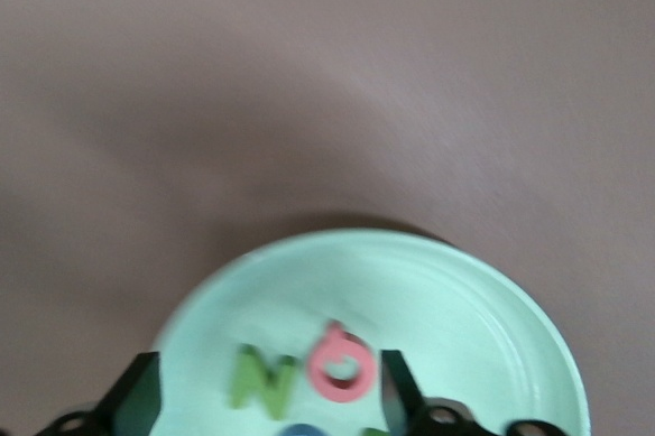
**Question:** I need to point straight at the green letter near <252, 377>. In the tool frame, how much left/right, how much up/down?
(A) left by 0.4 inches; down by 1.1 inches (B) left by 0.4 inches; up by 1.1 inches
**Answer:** A

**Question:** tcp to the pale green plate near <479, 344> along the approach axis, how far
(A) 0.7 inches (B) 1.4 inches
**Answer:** B

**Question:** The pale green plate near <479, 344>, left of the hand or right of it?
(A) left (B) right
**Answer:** B

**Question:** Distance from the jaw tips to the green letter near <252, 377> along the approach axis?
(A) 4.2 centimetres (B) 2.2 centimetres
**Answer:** A

